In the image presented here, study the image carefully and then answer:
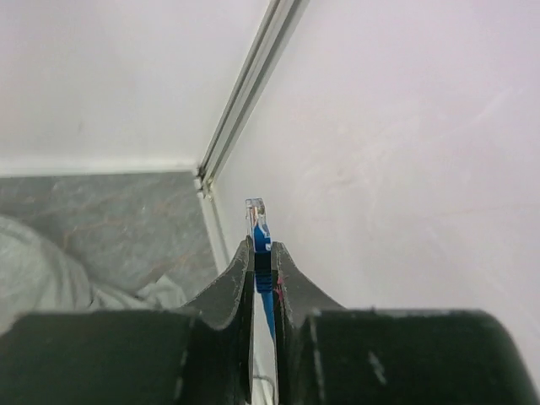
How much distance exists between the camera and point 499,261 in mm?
206

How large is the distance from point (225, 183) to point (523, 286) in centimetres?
43.1

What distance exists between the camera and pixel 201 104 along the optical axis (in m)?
0.493

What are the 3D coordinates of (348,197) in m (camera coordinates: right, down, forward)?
(0.076, -0.005, 0.313)

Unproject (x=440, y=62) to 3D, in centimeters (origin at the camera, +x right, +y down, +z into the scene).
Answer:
(11.9, -9.7, 22.5)

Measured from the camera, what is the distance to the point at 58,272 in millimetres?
388

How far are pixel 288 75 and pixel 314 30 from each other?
0.057m

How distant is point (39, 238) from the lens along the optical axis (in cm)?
39.1

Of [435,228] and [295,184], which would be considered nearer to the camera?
[435,228]

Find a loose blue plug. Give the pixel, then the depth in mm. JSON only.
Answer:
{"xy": [257, 229], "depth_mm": 147}

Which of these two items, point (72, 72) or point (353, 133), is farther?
point (72, 72)

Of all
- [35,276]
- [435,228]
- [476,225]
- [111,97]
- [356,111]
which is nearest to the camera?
[476,225]

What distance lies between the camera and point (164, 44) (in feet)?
1.268

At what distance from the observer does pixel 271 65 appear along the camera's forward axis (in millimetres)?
402

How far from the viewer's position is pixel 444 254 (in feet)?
0.776

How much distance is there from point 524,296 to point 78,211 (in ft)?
1.733

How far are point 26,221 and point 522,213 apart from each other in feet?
1.808

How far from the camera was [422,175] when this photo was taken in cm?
24.5
